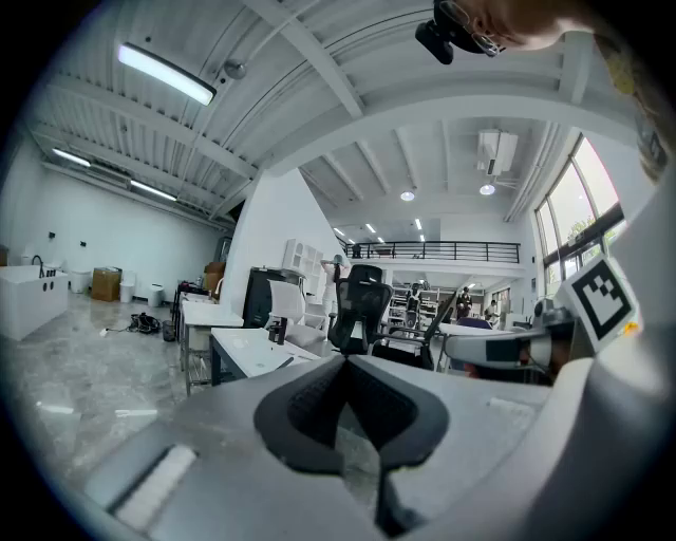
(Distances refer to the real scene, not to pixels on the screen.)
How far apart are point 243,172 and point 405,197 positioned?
4.883 meters

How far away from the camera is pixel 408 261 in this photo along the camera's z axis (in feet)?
17.648

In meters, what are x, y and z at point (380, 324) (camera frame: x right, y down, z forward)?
(0.389, 0.502, 1.482)

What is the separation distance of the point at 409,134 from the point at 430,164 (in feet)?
4.417

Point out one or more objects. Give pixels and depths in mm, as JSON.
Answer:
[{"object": "squeegee", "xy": [285, 359], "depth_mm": 725}]

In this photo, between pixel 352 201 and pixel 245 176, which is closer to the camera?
pixel 245 176

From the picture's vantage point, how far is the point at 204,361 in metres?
1.184

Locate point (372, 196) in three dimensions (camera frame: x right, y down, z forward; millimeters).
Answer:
(1393, -3406, 6537)

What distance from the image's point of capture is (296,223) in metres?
3.422

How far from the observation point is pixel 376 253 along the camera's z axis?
22.129 ft

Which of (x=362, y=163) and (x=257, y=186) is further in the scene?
(x=362, y=163)

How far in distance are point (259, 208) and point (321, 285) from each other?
242.0 centimetres

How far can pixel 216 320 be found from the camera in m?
1.023

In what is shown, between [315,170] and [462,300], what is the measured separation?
6.316 meters

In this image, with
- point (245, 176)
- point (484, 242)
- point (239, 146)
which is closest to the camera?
point (239, 146)

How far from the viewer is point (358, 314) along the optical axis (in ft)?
4.644

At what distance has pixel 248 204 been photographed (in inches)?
72.20

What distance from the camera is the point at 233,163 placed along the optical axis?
1824 millimetres
